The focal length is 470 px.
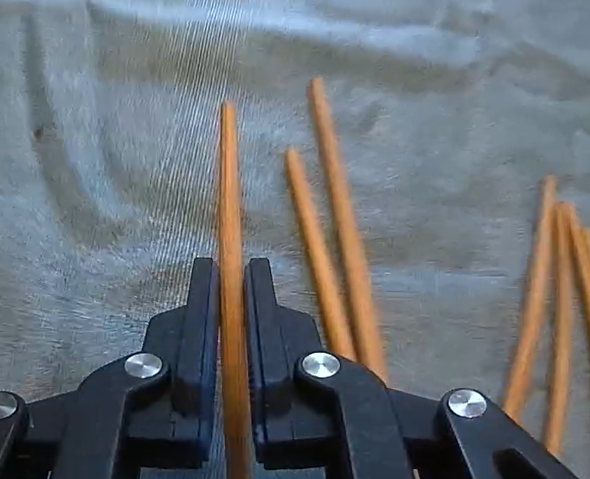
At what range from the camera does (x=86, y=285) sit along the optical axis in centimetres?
14.3

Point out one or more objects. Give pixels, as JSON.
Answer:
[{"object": "wooden chopstick", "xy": [230, 177]}]

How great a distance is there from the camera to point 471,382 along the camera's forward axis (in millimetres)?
161

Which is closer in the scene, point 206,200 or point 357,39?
point 206,200

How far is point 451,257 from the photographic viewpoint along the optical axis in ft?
0.575

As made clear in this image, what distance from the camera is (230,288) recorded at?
0.392 ft

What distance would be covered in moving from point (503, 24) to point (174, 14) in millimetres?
182

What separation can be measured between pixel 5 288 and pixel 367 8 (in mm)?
202

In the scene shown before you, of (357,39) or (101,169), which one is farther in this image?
(357,39)

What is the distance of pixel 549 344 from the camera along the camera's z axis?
0.563 ft

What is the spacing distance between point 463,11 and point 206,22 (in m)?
0.143

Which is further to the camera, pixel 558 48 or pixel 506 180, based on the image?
pixel 558 48

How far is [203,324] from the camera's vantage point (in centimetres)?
9.4

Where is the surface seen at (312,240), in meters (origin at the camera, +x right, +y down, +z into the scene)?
(0.006, 0.000, 0.162)

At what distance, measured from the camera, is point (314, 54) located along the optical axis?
0.192 m

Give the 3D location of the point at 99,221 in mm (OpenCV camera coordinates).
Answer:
(-66, -5, 151)

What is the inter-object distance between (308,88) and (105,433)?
0.513ft

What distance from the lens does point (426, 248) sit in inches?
6.86
